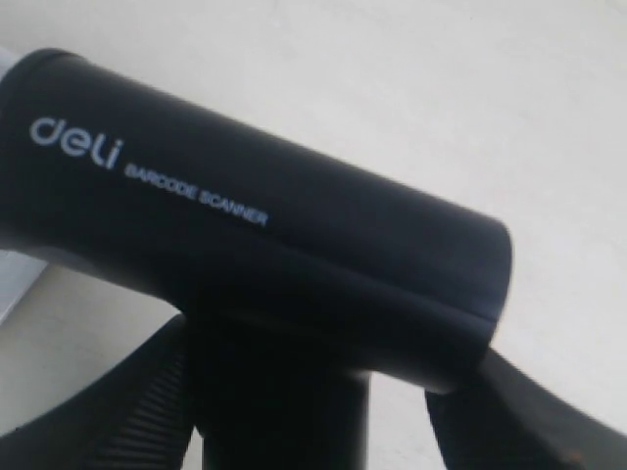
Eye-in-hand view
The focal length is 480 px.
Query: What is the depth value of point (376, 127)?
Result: Approximately 23.3 centimeters.
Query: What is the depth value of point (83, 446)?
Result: Approximately 6.5 centimeters.
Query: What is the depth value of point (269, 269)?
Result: Approximately 8.1 centimeters.
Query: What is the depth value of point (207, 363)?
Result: Approximately 9.8 centimeters.
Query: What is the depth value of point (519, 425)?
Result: Approximately 7.3 centimeters.
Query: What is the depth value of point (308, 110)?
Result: Approximately 22.9 centimeters.
